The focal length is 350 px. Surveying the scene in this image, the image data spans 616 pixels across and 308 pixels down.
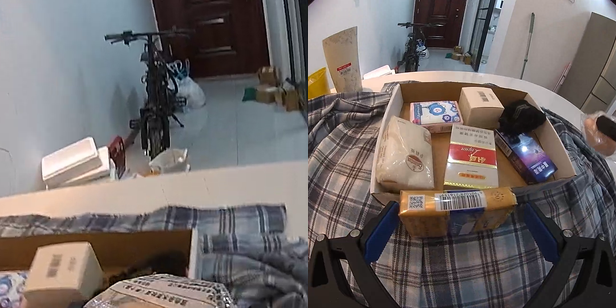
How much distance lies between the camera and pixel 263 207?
0.358 meters

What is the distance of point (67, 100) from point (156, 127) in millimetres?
500

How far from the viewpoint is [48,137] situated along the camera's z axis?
1576 millimetres

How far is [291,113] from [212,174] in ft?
8.067

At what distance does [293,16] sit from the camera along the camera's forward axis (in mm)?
2448

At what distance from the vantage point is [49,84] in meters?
1.615

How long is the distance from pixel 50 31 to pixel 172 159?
0.893 metres

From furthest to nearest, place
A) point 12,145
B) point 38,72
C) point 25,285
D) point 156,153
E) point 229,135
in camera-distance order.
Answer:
point 229,135
point 156,153
point 38,72
point 12,145
point 25,285

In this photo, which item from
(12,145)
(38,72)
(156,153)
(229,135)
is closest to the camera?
(12,145)

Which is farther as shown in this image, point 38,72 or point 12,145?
point 38,72

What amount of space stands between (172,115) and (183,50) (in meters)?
1.480

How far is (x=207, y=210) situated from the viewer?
376mm

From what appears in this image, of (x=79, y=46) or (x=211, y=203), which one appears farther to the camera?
(x=79, y=46)

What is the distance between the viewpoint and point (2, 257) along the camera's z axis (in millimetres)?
333

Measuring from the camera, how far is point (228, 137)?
95.89 inches

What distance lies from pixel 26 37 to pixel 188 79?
171.4 centimetres

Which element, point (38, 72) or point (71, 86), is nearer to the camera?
point (38, 72)

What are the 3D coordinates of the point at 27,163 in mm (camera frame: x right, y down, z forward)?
(-523, 26, 1395)

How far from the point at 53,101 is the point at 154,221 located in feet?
4.625

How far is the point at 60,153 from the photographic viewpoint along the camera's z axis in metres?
1.477

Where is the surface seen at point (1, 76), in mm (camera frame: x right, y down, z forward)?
(-590, -322, 1261)

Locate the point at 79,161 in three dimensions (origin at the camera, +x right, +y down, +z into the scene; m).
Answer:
(-0.297, 0.024, 1.375)

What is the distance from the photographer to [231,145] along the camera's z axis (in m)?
2.318
